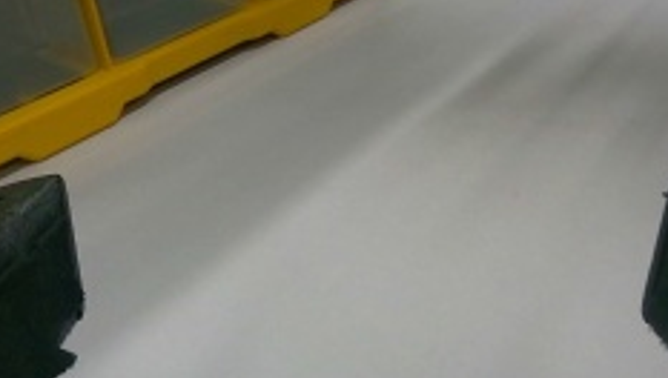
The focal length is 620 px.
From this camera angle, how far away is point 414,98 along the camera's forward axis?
1.126 feet

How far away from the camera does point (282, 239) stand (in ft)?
0.803

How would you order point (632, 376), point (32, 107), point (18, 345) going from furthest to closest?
point (32, 107) > point (632, 376) > point (18, 345)

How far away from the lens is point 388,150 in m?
0.299

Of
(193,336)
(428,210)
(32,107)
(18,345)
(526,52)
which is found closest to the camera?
(18,345)

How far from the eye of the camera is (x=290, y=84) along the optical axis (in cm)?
36.7

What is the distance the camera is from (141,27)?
1.134ft

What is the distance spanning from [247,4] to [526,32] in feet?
0.601

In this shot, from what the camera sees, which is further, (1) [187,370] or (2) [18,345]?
(1) [187,370]

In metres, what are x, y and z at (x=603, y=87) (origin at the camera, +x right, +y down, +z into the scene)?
(0.147, -0.055, 0.345)

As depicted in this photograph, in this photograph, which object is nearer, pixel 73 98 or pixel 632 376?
pixel 632 376

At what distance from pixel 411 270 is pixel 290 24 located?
0.253 metres

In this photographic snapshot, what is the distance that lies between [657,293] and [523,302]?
0.411 ft

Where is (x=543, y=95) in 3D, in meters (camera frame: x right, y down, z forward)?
(0.112, -0.050, 0.340)

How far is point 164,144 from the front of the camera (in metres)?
0.313

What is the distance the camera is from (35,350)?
82mm

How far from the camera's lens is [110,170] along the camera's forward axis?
296mm

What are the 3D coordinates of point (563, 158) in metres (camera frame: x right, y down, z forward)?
(0.104, -0.013, 0.285)

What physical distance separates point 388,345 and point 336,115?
6.33 inches

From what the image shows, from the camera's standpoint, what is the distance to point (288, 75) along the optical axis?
378 millimetres

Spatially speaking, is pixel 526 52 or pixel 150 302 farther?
pixel 526 52

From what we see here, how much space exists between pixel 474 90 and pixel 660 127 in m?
0.095

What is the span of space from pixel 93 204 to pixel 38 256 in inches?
7.85
